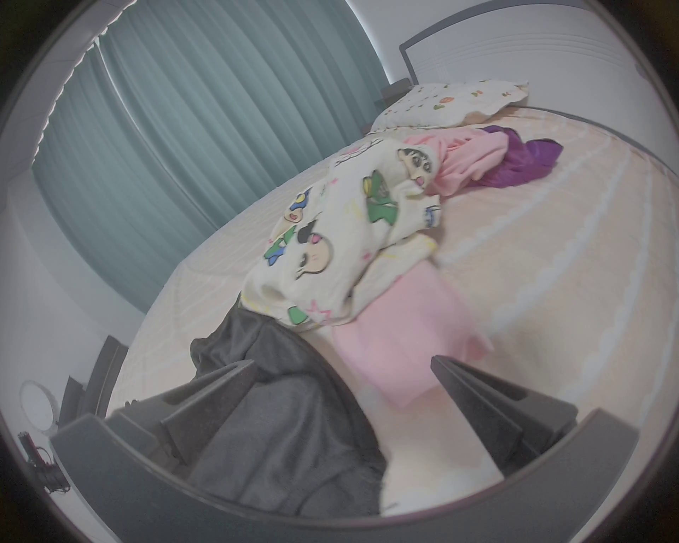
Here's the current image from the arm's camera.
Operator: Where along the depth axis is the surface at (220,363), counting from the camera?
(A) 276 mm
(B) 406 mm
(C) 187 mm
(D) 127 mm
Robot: C
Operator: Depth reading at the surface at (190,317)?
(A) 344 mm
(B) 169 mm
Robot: A
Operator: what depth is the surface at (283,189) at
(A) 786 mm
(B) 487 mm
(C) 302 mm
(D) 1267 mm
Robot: A
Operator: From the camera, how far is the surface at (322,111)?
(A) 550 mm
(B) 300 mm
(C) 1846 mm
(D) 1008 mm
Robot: D
